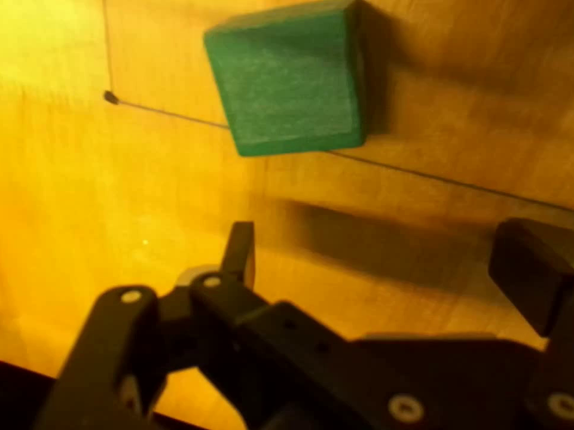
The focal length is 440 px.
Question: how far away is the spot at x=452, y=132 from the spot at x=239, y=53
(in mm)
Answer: 80 mm

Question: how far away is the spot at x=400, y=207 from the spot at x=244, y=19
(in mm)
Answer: 91 mm

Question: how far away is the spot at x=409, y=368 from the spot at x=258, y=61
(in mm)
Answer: 93 mm

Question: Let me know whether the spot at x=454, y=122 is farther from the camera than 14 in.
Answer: nope

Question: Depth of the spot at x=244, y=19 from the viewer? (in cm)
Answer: 14.2 cm

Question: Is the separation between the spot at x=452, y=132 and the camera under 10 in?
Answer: yep

